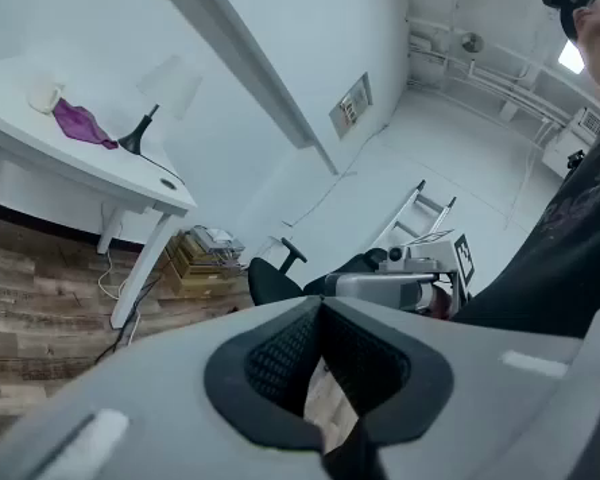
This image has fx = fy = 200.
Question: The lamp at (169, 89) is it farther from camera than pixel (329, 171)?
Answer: nope

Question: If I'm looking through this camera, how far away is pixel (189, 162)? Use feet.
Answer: The depth of pixel (189, 162) is 3.5 feet.

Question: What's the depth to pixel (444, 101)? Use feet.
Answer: Measured from the camera, pixel (444, 101) is 6.0 feet away.

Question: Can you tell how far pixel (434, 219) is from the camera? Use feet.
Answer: The z-distance from the camera to pixel (434, 219) is 5.9 feet.

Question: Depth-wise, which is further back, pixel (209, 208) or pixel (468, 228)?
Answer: Comparing pixel (468, 228) and pixel (209, 208), the more distant object is pixel (468, 228).

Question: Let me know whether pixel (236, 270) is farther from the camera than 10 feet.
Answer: nope

